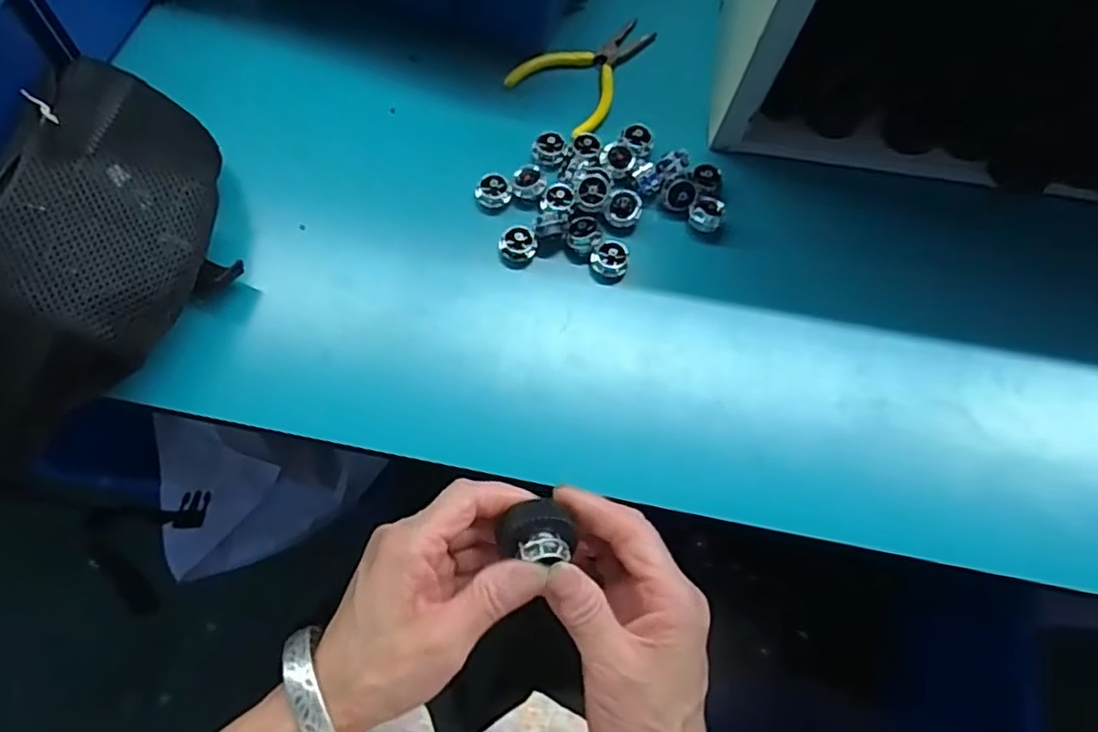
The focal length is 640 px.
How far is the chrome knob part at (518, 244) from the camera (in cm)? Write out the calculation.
Opposite edges: (517, 225), (517, 268)
Physical span parallel to the image plane ≈ 3.0 cm
Apparent span = 268 − 225 = 43 px
Distance = focal length × physical span ÷ apparent span = 640 × 3.0 ÷ 43 = 44.7 cm
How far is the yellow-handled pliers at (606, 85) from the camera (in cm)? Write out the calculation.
Opposite edges: (650, 33), (572, 137)
Physical span parallel to the image plane ≈ 10.1 cm
Apparent span = √((650 − 572)² + (137 − 33)²) = 130 px
Distance = focal length × physical span ÷ apparent span = 640 × 10.1 ÷ 130 = 49.7 cm
